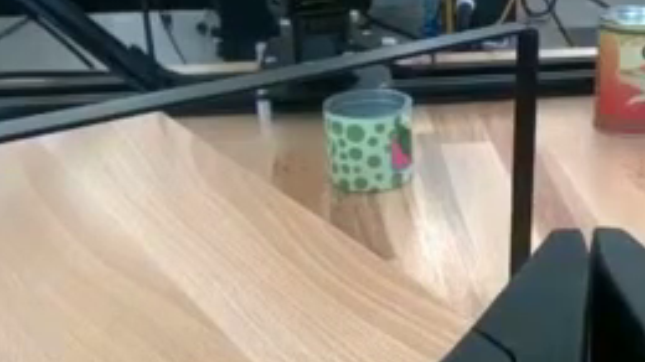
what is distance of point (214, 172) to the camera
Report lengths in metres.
roughly 0.511 metres
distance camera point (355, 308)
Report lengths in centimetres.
roughly 36.5 centimetres
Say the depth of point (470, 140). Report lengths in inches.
roughly 26.1 inches
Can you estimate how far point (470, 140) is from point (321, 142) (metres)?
roughly 0.121 metres
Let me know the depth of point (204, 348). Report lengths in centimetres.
roughly 35.0 centimetres
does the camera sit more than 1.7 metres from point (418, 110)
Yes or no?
no
